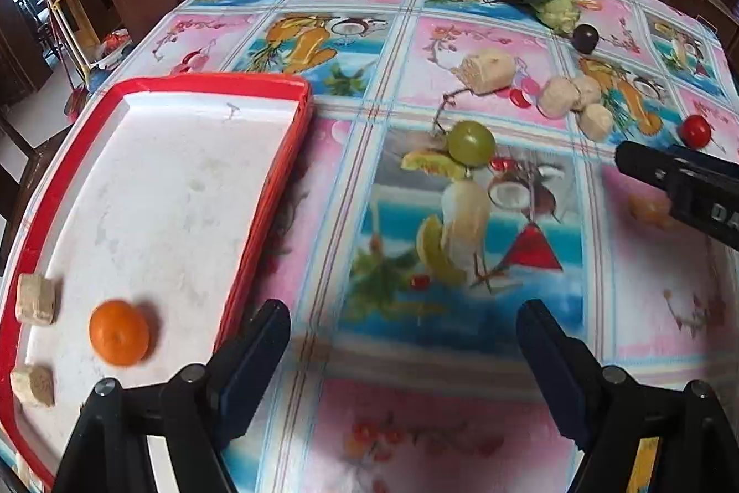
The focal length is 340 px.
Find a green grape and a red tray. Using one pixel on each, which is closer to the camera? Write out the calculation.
Green grape: at (471, 142), depth ≈ 17.9 cm
Red tray: at (274, 185), depth ≈ 15.0 cm
Depths: 15.0 < 17.9
Closer to the camera: red tray
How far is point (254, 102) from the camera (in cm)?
20.7
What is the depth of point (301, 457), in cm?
11.8
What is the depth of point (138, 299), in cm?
14.5
